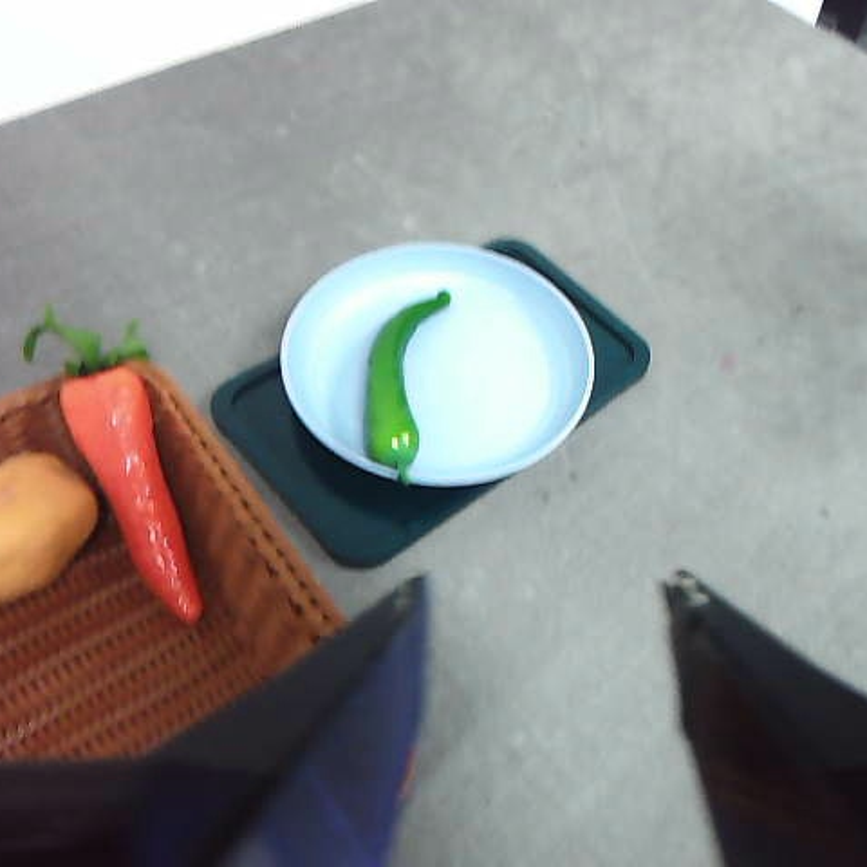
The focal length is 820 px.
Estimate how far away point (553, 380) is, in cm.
56.1
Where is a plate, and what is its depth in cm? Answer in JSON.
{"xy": [497, 369], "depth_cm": 56.3}
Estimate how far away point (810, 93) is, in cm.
82.2
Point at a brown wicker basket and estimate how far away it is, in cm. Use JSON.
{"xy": [80, 669], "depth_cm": 40.9}
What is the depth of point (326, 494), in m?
0.487
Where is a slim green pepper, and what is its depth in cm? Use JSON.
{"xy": [394, 434], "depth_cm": 48.9}
